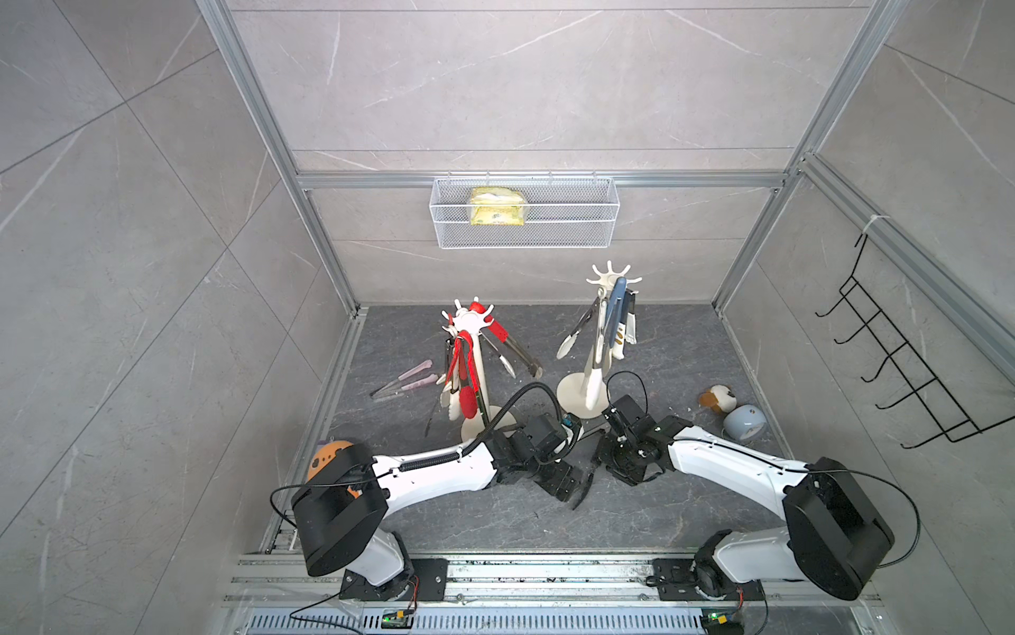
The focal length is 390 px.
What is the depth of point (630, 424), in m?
0.694
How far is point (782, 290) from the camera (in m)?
1.007
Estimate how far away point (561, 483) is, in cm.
70.6
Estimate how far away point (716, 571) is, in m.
0.646
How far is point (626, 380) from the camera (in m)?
1.055
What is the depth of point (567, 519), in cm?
82.6
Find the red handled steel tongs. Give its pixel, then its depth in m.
(532, 366), 0.853 m
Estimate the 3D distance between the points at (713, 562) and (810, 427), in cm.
49.1
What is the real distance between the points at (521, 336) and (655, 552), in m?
0.634
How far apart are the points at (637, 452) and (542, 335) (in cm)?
55.6
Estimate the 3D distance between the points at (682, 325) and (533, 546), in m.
0.770
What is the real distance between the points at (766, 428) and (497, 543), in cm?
66.4
